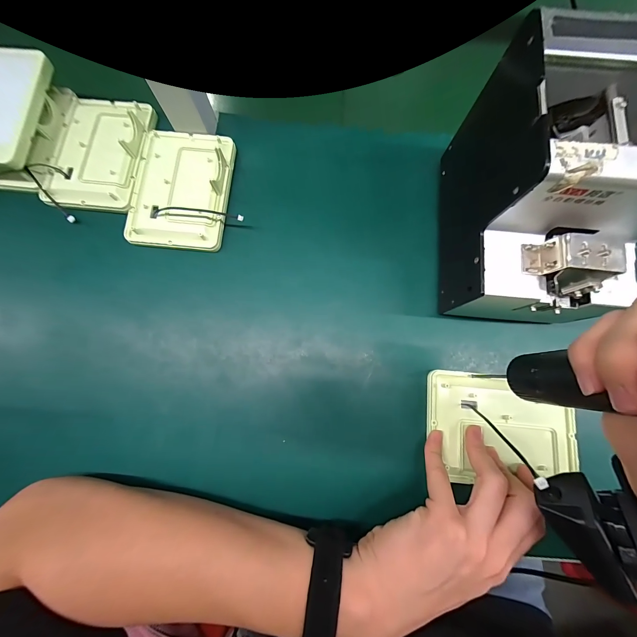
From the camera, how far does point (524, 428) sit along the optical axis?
0.842ft

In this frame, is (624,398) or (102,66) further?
(102,66)

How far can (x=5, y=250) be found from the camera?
372 mm

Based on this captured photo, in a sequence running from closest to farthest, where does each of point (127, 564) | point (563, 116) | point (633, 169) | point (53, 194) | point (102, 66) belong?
point (633, 169) < point (127, 564) < point (563, 116) < point (53, 194) < point (102, 66)

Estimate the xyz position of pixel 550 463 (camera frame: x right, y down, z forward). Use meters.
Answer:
(0.208, 0.130, 0.249)

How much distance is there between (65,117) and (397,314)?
0.44m

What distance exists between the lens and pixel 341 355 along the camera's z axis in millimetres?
283

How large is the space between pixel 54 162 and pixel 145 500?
360 millimetres

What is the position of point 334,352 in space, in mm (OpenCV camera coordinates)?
(16, 35, 283)

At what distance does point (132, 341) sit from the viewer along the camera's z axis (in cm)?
28.4

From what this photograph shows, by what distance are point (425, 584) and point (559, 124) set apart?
35.8 cm

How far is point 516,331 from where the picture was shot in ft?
0.92

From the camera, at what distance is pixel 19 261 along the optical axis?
374 millimetres

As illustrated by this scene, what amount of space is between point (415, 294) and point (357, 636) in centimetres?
27.0

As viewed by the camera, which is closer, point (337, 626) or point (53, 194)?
point (337, 626)

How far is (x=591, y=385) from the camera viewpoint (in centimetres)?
13.5

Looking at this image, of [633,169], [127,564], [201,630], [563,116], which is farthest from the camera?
[201,630]

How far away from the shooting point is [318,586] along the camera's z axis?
185 mm

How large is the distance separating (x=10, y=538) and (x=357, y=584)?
22.4 cm

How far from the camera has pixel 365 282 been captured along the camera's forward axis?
0.986ft

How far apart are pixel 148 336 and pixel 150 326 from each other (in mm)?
10

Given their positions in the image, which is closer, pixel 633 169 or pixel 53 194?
pixel 633 169

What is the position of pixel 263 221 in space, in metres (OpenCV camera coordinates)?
(-0.062, -0.110, 0.313)
